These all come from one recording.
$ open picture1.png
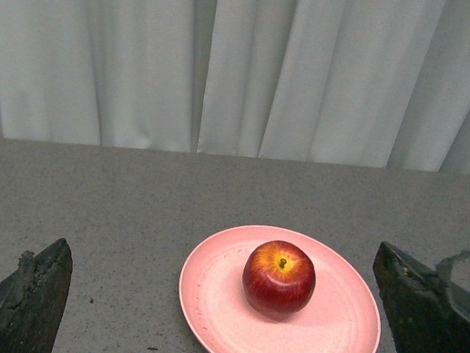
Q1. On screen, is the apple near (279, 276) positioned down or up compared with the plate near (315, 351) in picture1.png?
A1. Up

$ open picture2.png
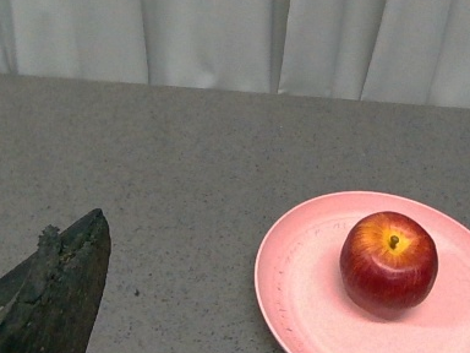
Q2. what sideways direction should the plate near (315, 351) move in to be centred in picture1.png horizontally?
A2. Left

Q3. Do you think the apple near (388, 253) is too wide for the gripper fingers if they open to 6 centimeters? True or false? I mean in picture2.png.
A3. True

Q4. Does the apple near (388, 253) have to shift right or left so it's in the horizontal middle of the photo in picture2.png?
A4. Left

